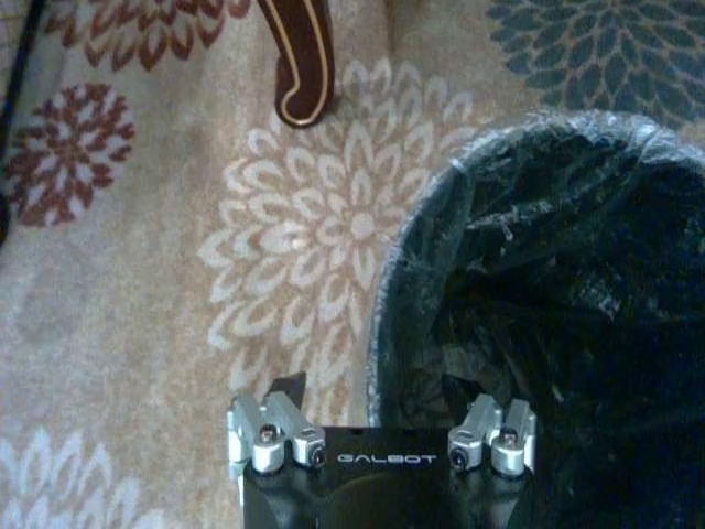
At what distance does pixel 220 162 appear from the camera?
24.17 inches

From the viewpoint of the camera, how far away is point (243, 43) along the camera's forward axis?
0.658m

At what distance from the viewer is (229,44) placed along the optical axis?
65.7cm

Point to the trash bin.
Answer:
(551, 297)

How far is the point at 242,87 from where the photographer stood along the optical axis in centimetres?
62.2

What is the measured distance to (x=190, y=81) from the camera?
2.071 feet

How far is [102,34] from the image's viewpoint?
713 mm

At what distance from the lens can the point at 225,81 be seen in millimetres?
619

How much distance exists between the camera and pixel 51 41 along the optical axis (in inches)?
26.85

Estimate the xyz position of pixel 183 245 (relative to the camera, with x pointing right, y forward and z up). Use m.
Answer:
(-0.283, 0.582, 0.028)

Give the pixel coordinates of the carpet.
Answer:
(164, 277)
